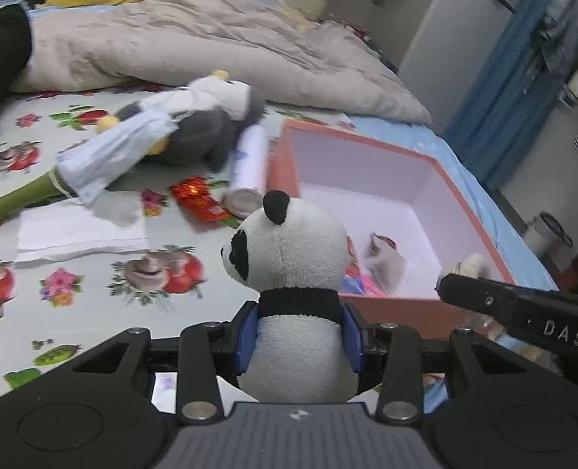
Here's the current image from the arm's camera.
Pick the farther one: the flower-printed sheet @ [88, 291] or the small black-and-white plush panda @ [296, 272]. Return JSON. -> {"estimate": "flower-printed sheet"}
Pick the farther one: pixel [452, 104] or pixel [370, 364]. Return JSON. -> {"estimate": "pixel [452, 104]"}
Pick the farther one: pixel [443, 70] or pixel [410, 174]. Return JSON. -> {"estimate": "pixel [443, 70]"}
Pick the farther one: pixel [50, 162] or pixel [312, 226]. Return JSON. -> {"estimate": "pixel [50, 162]"}
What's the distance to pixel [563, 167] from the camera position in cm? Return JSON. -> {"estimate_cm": 170.6}
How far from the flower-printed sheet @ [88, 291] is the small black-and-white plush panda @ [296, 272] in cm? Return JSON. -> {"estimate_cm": 32.1}
